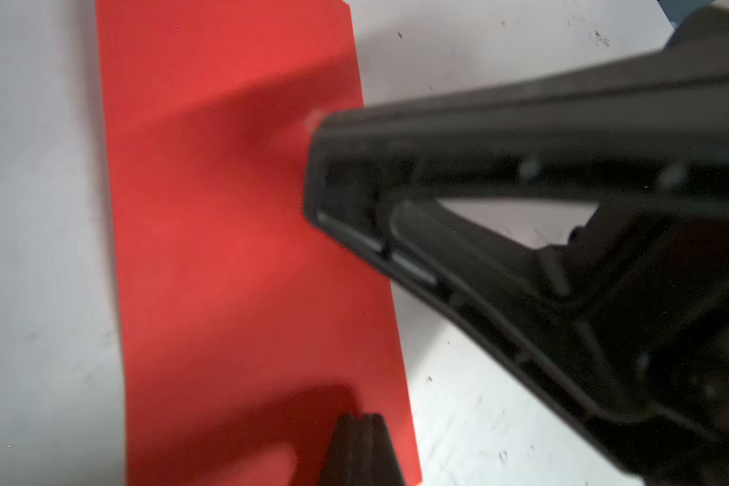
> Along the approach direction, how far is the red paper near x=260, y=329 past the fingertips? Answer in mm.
11
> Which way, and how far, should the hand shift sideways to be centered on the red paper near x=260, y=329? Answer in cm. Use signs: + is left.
+2.8
